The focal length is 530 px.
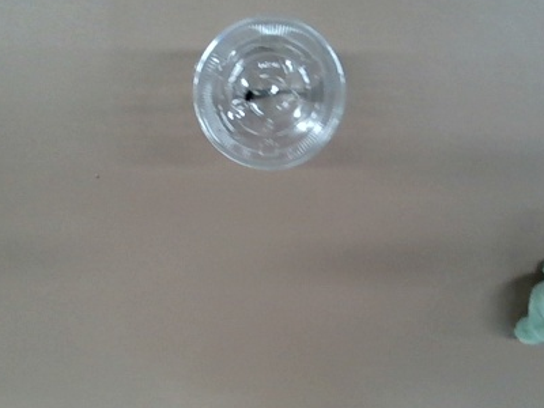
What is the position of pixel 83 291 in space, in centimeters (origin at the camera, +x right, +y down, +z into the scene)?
(-19.6, 9.1, 53.4)

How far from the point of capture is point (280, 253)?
0.53 metres

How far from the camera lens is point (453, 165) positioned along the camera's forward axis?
516 mm

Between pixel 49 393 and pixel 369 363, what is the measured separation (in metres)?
0.36

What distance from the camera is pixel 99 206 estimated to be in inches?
20.02

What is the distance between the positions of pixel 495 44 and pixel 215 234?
0.31 meters

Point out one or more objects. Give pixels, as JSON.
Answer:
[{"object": "clear plastic cup", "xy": [268, 93]}]

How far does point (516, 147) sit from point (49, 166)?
0.44 m

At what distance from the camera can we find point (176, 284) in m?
0.54

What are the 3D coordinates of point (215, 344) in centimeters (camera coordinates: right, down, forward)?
(-6.1, 15.3, 56.0)

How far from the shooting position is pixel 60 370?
22.08 inches

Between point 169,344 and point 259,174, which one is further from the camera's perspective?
point 169,344

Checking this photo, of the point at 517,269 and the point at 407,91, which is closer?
the point at 407,91

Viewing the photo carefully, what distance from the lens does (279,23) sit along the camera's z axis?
1.108 ft

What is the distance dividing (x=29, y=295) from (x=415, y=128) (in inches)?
16.62

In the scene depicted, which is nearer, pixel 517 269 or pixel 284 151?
pixel 284 151

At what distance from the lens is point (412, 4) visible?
0.47 meters

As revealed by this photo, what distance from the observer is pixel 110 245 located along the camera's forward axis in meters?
0.52
